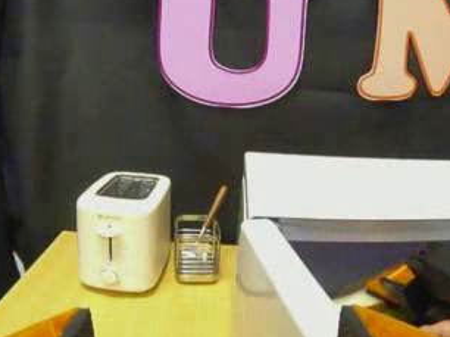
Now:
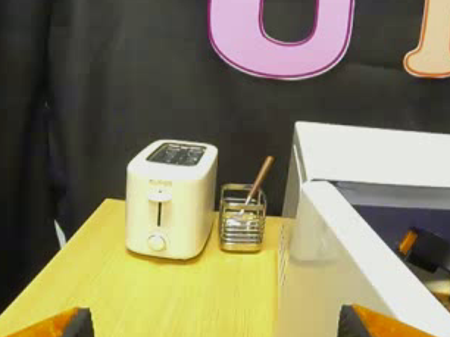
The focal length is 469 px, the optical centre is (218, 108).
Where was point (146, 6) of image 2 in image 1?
[95, 35]
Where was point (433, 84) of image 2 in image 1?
[388, 107]
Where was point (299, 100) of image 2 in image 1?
[252, 128]
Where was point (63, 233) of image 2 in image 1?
[22, 264]
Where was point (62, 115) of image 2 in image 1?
[14, 146]
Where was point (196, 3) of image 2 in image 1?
[146, 32]
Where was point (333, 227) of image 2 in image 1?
[268, 269]
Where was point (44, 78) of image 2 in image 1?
out of view
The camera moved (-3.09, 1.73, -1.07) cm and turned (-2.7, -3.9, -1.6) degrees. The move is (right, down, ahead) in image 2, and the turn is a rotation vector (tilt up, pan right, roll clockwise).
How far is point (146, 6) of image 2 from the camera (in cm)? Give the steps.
Same point in image 1: (95, 35)
Lens distortion: too large to triangulate
Estimated depth ≈ 85.9 cm
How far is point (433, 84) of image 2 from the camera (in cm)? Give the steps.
Same point in image 1: (388, 107)
Lens distortion: too large to triangulate
Estimated depth ≈ 81.2 cm
